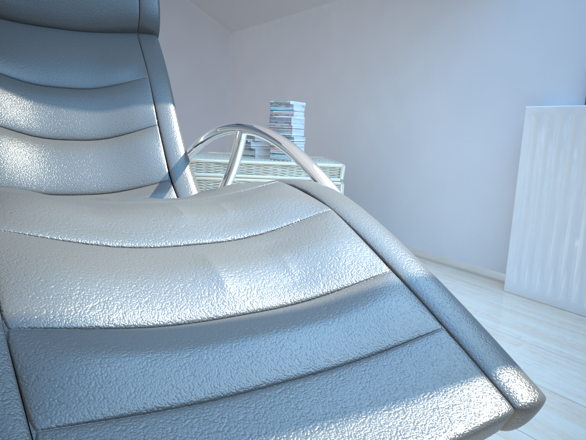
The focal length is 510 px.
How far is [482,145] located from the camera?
2.44m

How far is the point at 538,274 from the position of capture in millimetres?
2107

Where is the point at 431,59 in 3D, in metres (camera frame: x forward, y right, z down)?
(2.67, 0.73, -0.85)

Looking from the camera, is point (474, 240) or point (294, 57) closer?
point (474, 240)

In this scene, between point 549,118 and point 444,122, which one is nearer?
point 549,118

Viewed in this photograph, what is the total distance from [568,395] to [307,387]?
3.58ft

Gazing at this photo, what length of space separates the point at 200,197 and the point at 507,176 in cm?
179

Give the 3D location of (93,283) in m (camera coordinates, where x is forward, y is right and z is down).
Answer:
(0.59, -0.23, 0.07)

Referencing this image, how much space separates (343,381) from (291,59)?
137 inches

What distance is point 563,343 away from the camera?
1684mm

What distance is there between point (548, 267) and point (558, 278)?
0.06m

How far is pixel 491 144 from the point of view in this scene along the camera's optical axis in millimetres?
2401

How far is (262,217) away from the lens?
0.86 metres

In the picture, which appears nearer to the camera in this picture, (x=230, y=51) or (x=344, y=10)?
(x=344, y=10)

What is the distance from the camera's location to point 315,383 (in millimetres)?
564

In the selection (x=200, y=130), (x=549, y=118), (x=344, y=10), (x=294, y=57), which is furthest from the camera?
(x=200, y=130)

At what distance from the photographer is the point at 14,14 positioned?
5.34ft

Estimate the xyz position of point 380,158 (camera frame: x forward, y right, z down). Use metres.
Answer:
(3.03, 0.53, -0.37)

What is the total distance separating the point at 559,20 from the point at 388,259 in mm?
1843

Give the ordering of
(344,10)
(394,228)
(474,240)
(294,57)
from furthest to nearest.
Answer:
1. (294,57)
2. (344,10)
3. (394,228)
4. (474,240)

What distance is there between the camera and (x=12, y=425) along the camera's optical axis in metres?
0.41

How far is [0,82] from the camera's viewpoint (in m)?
1.47

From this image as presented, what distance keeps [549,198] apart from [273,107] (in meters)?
1.31
